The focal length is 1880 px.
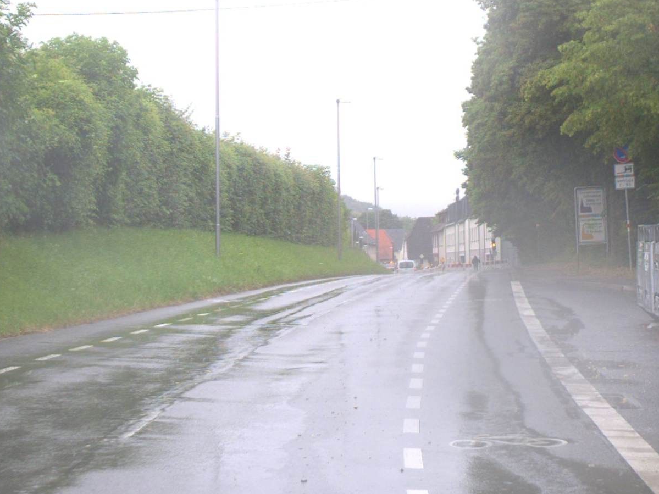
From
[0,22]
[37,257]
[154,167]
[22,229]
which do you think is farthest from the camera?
[154,167]

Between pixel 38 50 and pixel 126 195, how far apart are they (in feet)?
30.9

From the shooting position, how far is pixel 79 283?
106 feet

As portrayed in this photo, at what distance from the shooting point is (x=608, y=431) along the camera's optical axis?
549 inches

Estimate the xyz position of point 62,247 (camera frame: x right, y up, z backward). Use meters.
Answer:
(-5.08, 0.00, -35.82)

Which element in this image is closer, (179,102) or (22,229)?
(22,229)

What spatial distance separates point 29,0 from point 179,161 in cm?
1917

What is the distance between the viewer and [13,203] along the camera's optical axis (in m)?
33.7

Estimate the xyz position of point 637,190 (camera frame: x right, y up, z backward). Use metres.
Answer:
(8.19, 1.48, -50.22)

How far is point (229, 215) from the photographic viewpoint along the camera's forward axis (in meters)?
63.2

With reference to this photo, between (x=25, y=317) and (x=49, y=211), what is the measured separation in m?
11.2

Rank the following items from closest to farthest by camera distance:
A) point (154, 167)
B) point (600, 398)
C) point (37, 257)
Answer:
point (600, 398), point (37, 257), point (154, 167)

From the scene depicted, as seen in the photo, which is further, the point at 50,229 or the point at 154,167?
the point at 154,167

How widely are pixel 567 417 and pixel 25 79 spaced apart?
731 inches

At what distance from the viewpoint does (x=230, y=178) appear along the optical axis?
2469 inches

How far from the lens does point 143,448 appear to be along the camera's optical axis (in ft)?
41.0

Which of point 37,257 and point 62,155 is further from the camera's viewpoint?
point 62,155

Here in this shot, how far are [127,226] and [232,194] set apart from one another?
1804cm

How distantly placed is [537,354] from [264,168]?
49.1 m

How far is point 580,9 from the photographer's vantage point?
1991 inches

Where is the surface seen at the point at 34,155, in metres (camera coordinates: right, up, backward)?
(-5.50, 1.69, -35.04)

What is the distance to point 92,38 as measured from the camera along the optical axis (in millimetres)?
43618

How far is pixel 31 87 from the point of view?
1234 inches
